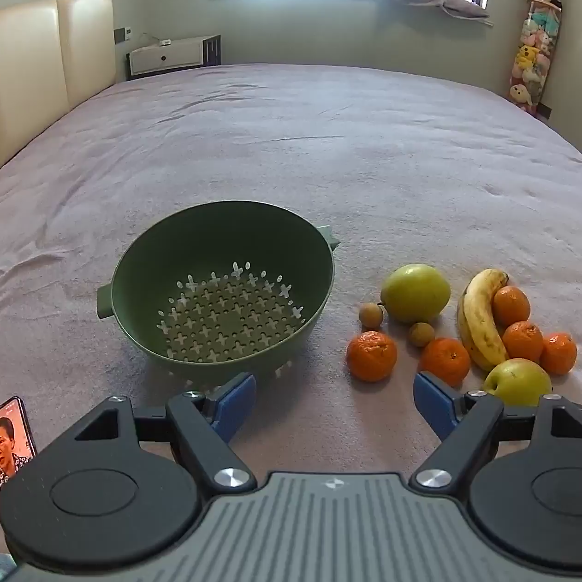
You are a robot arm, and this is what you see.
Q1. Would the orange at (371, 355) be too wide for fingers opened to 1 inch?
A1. Yes

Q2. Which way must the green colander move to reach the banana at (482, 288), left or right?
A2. Right

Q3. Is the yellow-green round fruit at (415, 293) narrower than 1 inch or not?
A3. No

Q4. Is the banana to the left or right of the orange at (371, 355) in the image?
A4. Right

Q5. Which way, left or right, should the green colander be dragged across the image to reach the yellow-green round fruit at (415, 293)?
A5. Right

